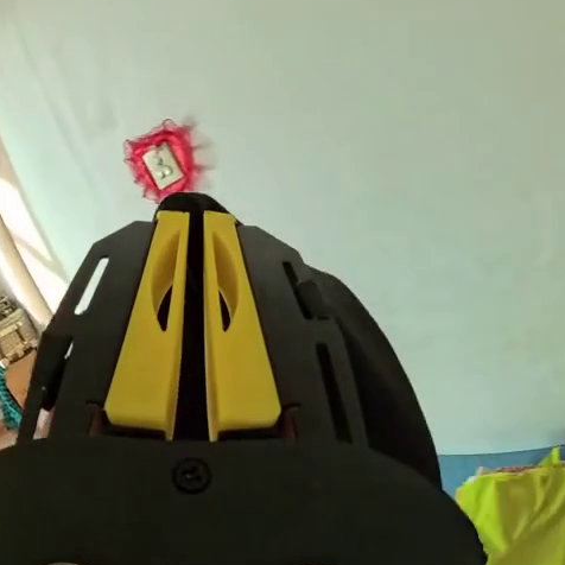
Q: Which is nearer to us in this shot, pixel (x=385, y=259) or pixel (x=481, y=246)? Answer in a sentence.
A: Looking at pixel (x=385, y=259) and pixel (x=481, y=246), what sits nearer the lens is pixel (x=481, y=246).
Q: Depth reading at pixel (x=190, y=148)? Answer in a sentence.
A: Measured from the camera, pixel (x=190, y=148) is 799 millimeters away.
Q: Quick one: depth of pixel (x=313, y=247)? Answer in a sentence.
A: The image puts pixel (x=313, y=247) at a depth of 791 millimeters.
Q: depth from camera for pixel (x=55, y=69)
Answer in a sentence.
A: The camera is separated from pixel (x=55, y=69) by 870 millimeters.
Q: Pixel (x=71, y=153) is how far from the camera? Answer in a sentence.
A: From the viewpoint of this photo, pixel (x=71, y=153) is 1089 millimeters away.
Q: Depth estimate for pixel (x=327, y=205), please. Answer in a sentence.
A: The estimated depth of pixel (x=327, y=205) from the camera is 715 millimeters.
